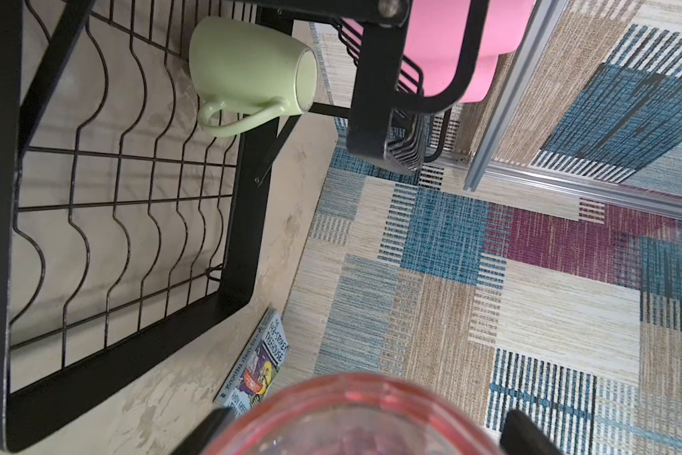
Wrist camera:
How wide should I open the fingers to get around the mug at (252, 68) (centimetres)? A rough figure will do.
approx. 12 cm
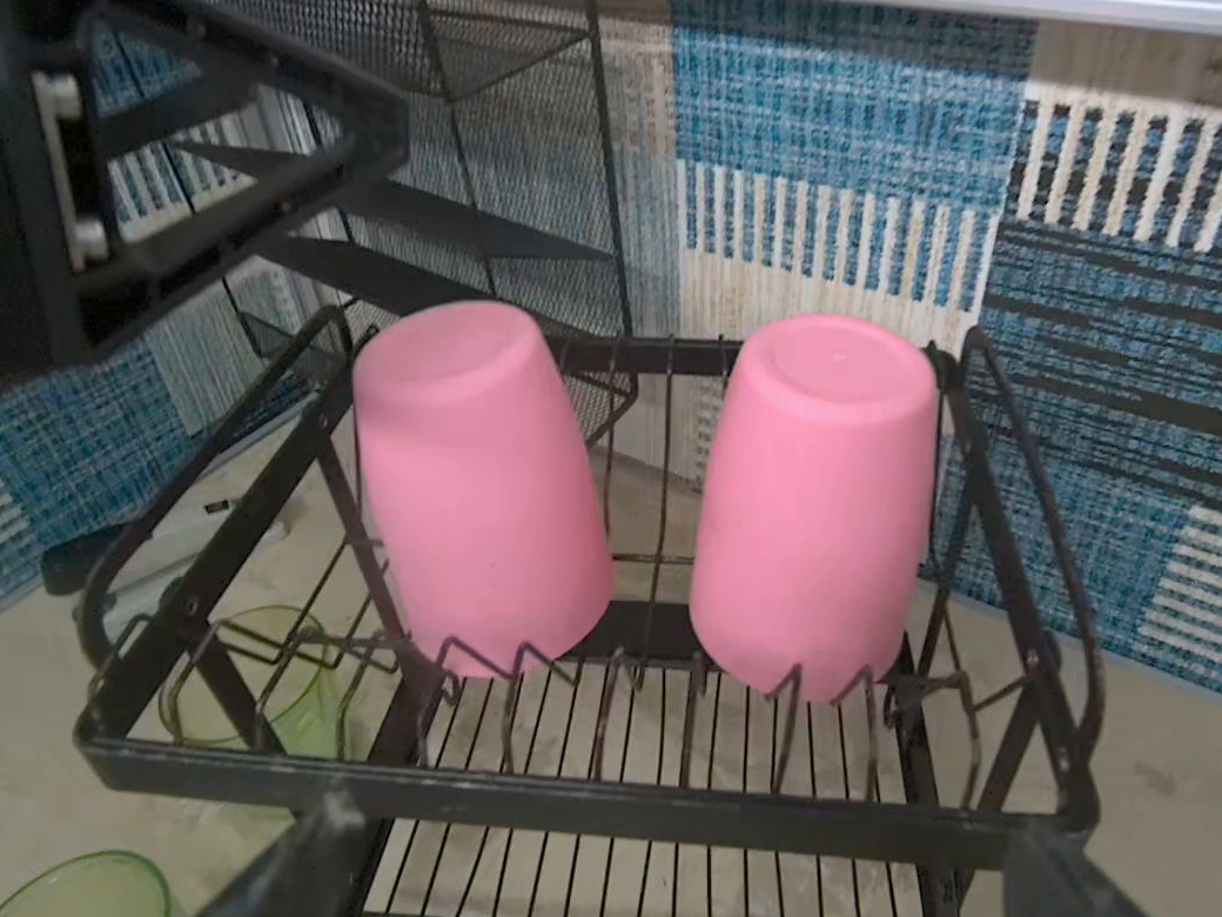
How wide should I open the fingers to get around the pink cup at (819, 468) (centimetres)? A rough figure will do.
approx. 7 cm
